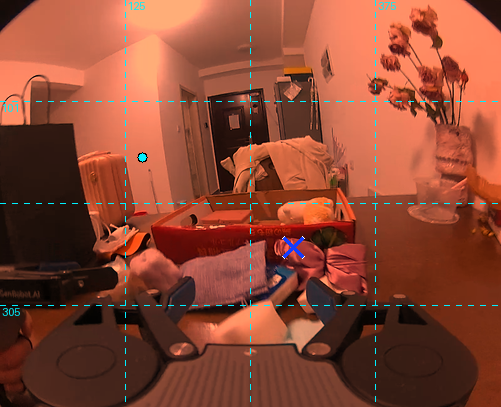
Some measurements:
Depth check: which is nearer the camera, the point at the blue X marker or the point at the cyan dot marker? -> the point at the blue X marker
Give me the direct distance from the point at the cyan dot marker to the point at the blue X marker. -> about 2.99 m
